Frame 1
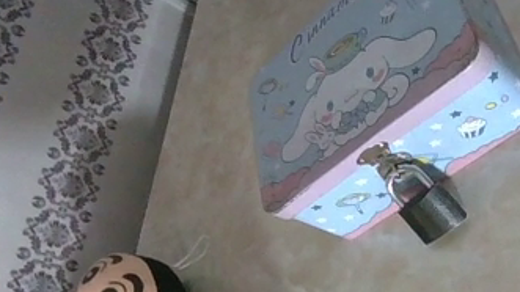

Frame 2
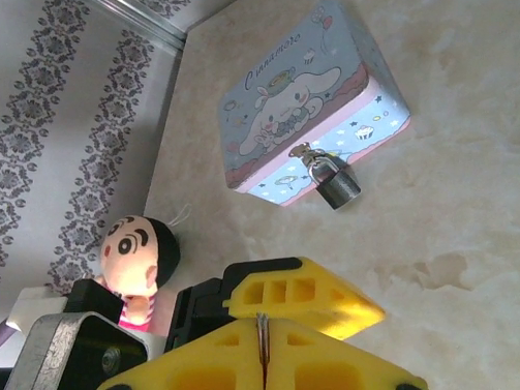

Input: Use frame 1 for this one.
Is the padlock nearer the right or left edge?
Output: Right
